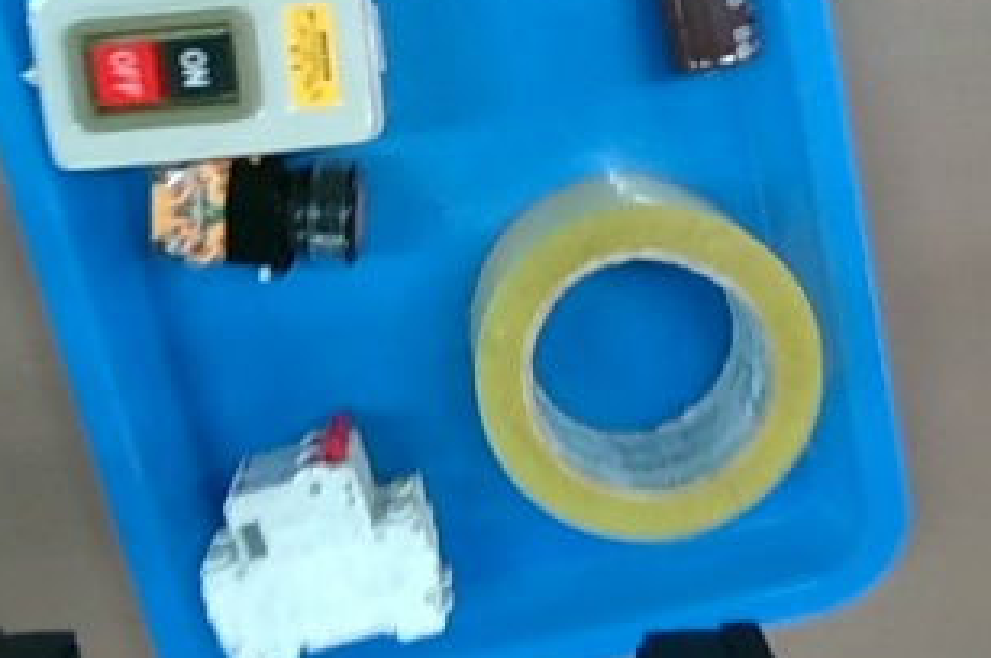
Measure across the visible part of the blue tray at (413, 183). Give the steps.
Actual span ≈ 26.1 cm
Edges: (38, 269), (837, 87)
Apparent span = sqrt((837 - 38)^2 + (269 - 87)^2) = 819 px
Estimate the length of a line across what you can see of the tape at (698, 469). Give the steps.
Actual span ≈ 10.8 cm
Edges: (515, 483), (757, 241)
Apparent span = sqrt((757 - 515)^2 + (483 - 241)^2) = 342 px
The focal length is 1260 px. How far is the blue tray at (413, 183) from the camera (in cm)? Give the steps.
Distance from the camera = focal length * actual span / apparent span = 1260 * 26.1 / 819 = 40.2 cm
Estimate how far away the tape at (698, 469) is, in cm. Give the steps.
Distance from the camera = focal length * actual span / apparent span = 1260 * 10.8 / 342 = 39.8 cm
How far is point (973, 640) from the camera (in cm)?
47.6
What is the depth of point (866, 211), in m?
0.437
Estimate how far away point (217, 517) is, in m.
0.447
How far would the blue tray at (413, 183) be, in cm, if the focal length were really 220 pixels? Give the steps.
Distance from the camera = focal length * actual span / apparent span = 220 * 26.1 / 819 = 7.0 cm
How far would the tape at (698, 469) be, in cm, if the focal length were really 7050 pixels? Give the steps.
Distance from the camera = focal length * actual span / apparent span = 7050 * 10.8 / 342 = 222.6 cm
